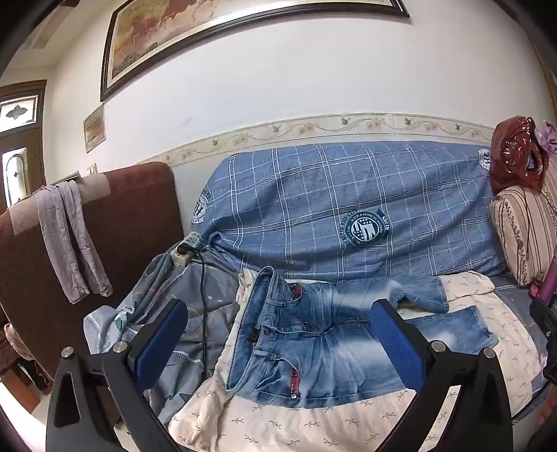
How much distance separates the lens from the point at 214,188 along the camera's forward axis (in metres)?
0.73

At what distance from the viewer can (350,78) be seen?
0.74 m

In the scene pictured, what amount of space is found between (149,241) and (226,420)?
31.49 inches

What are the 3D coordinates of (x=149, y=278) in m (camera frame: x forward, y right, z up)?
(0.483, -0.341, -0.133)

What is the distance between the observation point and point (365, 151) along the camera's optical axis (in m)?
0.65

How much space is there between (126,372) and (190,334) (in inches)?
16.96

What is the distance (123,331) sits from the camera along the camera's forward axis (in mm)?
309

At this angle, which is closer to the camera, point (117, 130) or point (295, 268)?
point (295, 268)

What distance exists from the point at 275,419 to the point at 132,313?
0.36 m

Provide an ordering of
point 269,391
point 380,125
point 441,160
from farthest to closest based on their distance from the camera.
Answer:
point 380,125
point 441,160
point 269,391

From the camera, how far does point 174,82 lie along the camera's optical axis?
0.86 meters

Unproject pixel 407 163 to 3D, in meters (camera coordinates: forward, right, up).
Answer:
(0.598, 0.423, 0.212)

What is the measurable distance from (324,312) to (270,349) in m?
0.15

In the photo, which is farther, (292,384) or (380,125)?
(380,125)

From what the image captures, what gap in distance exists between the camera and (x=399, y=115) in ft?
2.47

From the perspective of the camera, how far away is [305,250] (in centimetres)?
61.9

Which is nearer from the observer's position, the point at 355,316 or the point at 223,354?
the point at 223,354

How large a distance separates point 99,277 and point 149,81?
3.560ft

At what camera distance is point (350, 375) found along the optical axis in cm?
31.8

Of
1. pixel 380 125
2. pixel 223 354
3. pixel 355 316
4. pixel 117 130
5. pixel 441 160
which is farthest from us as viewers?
pixel 117 130

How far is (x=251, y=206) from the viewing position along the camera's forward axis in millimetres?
676

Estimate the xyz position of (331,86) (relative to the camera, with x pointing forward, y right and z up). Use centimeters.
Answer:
(77.4, 22.8, 61.1)

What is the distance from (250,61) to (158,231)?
910 mm
